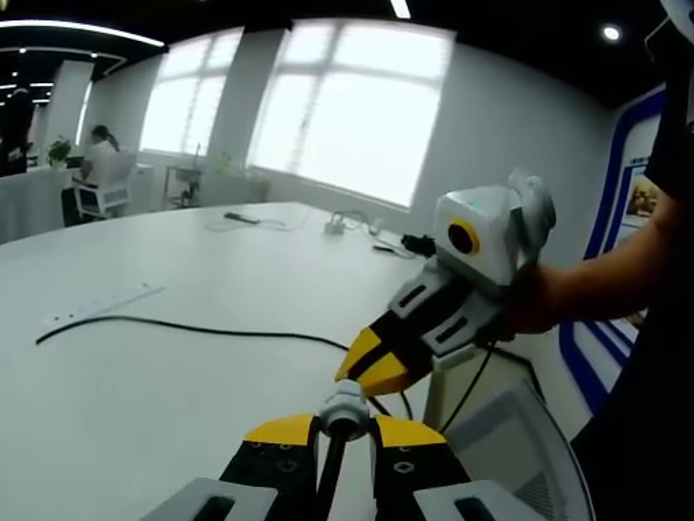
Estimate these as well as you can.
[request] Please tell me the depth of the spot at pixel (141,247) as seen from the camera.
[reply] approx. 69.5 cm
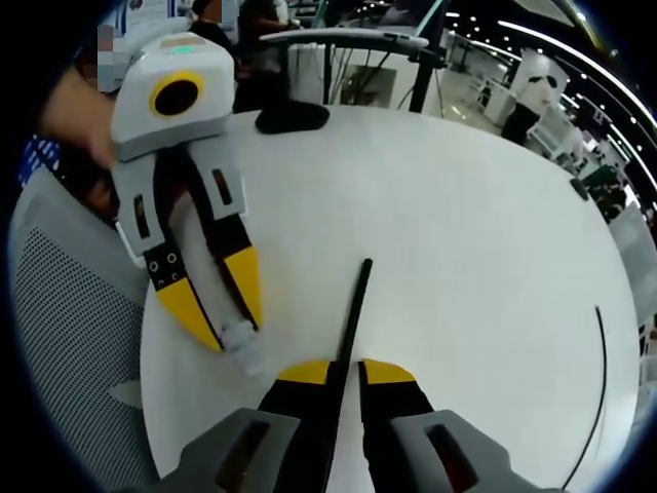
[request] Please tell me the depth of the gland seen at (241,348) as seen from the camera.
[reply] approx. 11.4 cm
